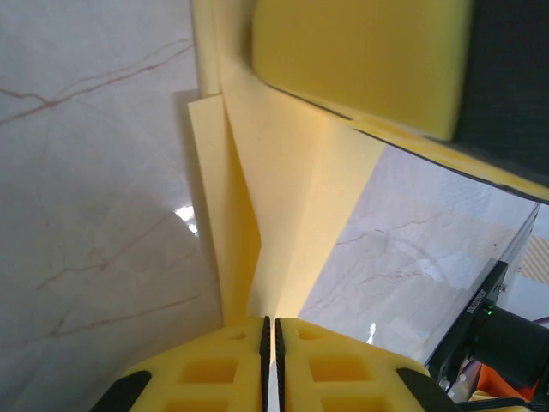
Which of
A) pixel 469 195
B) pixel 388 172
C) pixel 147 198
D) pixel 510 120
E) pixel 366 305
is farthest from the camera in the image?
pixel 469 195

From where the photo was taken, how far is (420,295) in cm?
21.6

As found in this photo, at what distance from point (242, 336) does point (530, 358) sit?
0.36 metres

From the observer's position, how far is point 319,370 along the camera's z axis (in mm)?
68

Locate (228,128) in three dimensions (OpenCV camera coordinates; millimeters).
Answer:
(-9, -17, 72)

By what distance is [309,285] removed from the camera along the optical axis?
11.5cm

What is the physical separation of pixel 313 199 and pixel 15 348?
0.08 metres

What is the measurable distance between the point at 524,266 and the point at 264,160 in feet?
2.25

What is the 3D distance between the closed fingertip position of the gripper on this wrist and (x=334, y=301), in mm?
47

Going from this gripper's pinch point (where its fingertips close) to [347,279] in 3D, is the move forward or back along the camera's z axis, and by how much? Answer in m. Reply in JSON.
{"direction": "forward", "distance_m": 0.042}

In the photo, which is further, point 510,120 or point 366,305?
point 366,305

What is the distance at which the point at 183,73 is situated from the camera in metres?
0.06

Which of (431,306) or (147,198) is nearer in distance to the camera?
(147,198)

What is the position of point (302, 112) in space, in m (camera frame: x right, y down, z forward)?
(0.008, -0.024, 0.086)

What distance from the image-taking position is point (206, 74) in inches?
2.55

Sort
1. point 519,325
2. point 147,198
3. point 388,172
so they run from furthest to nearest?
point 519,325 > point 388,172 > point 147,198

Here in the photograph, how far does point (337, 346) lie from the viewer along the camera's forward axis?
0.07m

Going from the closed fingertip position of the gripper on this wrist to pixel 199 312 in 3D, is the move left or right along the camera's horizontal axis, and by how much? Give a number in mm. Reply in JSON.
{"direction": "left", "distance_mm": 18}

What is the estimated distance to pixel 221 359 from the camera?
68mm

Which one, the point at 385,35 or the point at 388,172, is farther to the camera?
the point at 388,172

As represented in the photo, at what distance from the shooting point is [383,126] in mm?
56

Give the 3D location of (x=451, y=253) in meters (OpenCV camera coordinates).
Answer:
(0.130, 0.033, 0.239)

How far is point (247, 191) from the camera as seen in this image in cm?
8.2

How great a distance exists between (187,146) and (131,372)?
44 mm

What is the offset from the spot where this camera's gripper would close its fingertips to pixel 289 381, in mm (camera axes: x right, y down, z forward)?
(3, -5, -34)

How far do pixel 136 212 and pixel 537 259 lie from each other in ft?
2.33

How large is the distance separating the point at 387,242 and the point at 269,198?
85mm
